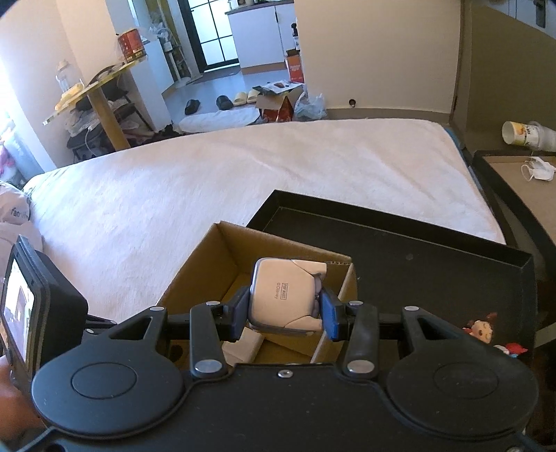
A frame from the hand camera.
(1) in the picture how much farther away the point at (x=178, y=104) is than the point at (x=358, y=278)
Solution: approx. 176.7 centimeters
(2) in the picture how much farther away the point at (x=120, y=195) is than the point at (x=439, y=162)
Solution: approx. 12.4 centimeters
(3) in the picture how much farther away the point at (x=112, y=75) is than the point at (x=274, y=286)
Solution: approx. 53.1 centimeters
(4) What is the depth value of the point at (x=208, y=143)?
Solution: approx. 59.3 centimeters
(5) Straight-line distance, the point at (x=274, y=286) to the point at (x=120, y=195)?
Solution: approx. 57.8 centimeters
